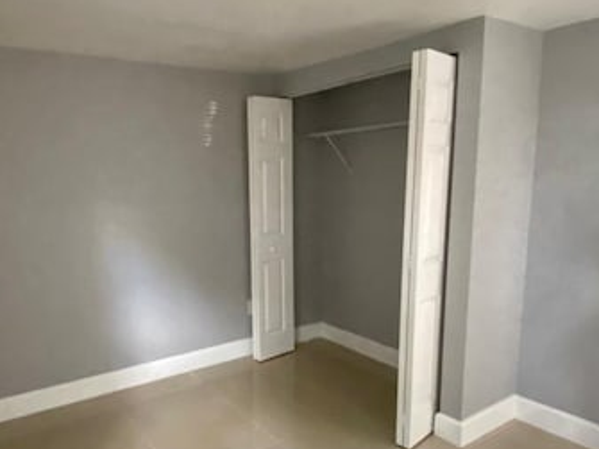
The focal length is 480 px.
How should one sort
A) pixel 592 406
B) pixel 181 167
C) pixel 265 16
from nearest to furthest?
pixel 265 16, pixel 592 406, pixel 181 167

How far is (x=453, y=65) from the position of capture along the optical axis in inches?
102

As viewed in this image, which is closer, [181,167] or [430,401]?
[430,401]

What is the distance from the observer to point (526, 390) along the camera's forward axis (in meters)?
2.98

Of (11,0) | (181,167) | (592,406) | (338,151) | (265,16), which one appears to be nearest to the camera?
(11,0)

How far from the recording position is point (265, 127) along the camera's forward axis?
364cm

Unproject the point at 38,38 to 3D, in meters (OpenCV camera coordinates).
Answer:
(-1.42, -1.00, 2.43)

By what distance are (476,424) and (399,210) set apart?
1.54 m

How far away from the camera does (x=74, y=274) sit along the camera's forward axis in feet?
9.42

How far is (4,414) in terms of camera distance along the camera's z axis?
8.64 feet

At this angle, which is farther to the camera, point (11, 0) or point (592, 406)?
point (592, 406)

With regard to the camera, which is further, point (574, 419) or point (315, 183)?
point (315, 183)

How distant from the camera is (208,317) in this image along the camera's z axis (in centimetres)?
357

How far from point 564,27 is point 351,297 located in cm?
230

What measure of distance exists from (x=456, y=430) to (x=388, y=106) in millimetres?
2242

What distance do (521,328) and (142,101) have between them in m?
2.72

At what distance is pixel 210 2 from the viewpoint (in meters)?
2.09

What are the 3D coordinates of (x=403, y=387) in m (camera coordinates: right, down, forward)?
(0.53, 0.88, 2.63)

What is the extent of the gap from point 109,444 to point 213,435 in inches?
23.1

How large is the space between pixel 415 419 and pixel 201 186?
205 cm

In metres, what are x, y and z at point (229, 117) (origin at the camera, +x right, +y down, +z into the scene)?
(-0.55, -0.79, 3.56)

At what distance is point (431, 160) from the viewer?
2.53m

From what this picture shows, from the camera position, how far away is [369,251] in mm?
3922
